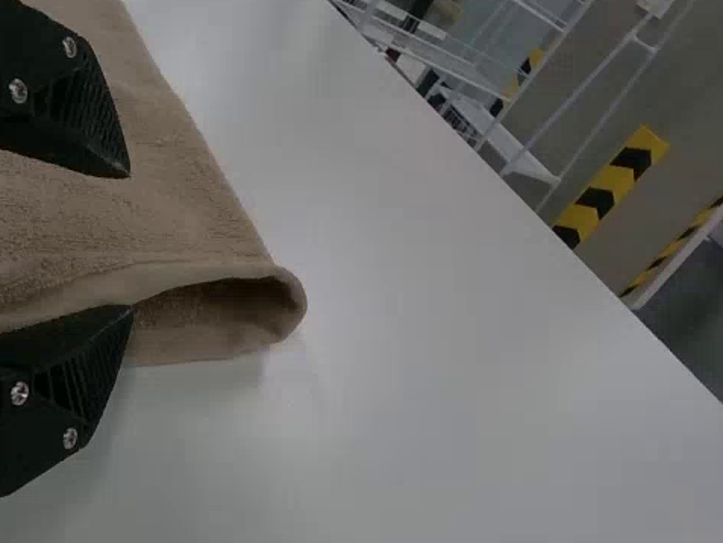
### Say the depth of pixel (463, 386). I need it in millimetres. A rough figure will do.
about 319 millimetres

### What's the 3D distance pixel (646, 146) to pixel (572, 337) in millimetres? A rough figure will do.
about 1955 millimetres

### What distance is pixel (593, 143) from the camera at in millimetres? A rough figure will do.
about 2241 millimetres

